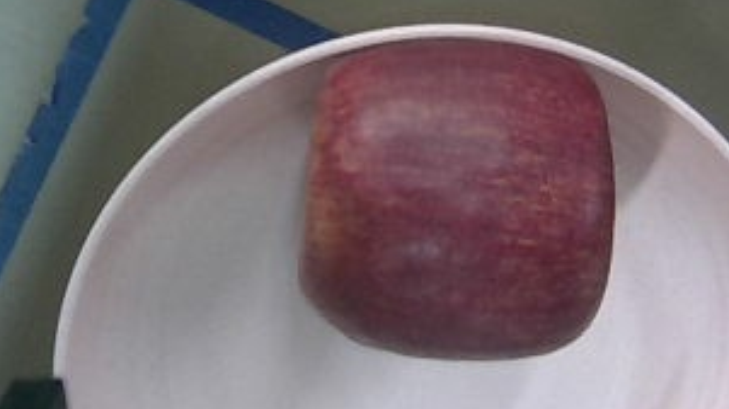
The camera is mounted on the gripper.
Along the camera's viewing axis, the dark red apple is 23.2 cm out.
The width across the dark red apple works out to 6.4 cm.
